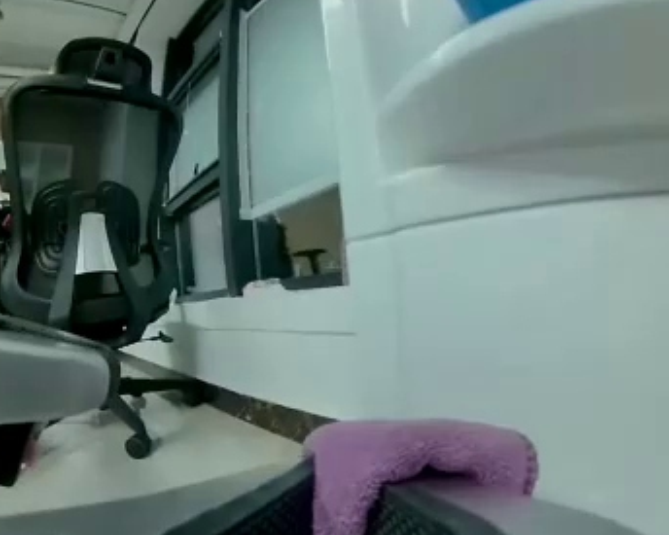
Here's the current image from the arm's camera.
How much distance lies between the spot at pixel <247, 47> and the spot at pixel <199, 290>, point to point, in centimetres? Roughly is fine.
About 146 centimetres.
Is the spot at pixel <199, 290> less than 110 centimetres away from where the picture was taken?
No.
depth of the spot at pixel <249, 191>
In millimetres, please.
About 1341 millimetres.
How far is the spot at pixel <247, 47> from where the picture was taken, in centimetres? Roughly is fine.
About 140 centimetres.
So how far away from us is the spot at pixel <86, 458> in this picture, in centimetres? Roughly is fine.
About 55 centimetres.
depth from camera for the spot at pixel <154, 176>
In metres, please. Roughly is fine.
About 0.83 metres.
